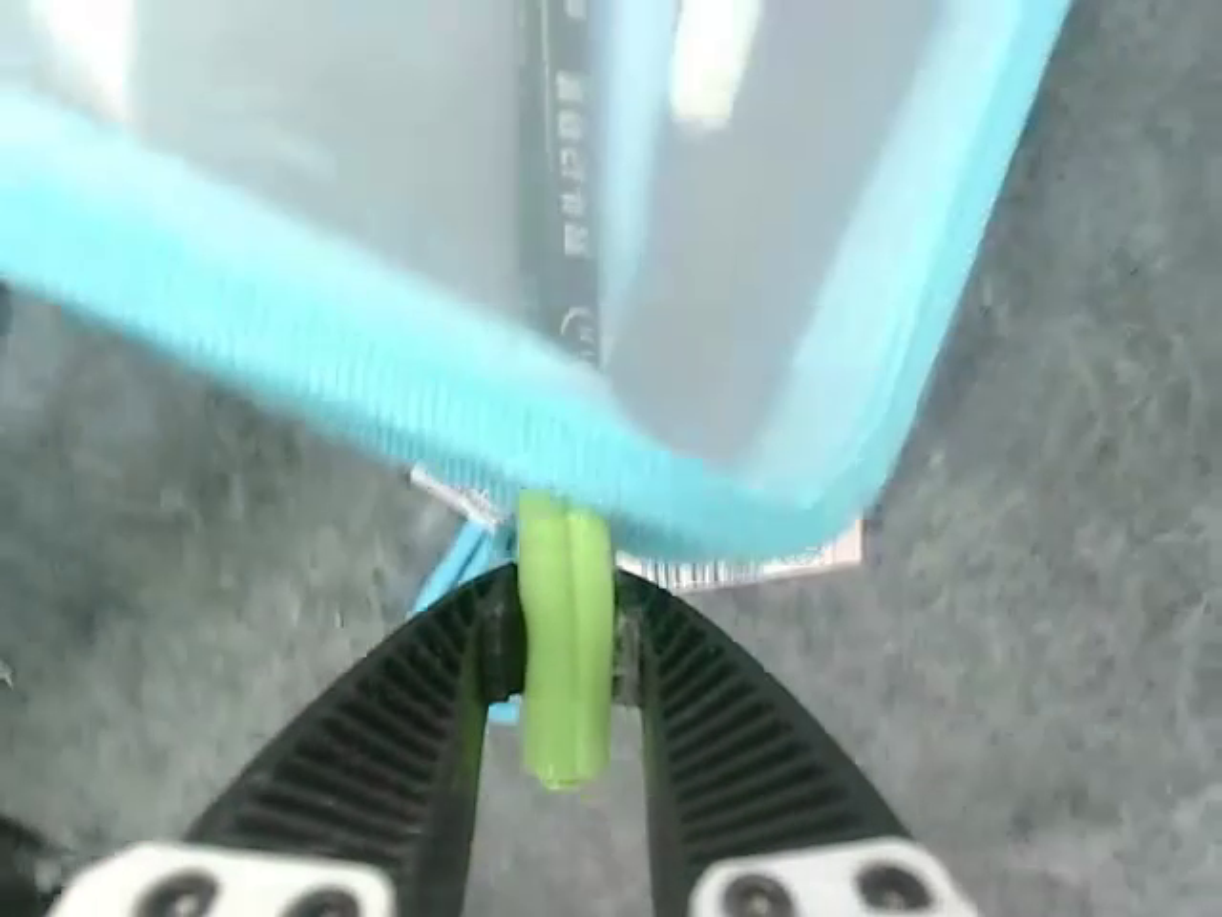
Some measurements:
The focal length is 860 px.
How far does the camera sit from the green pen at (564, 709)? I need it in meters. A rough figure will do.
0.12 m.

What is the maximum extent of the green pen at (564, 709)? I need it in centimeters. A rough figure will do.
4 cm.

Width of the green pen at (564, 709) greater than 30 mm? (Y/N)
N.

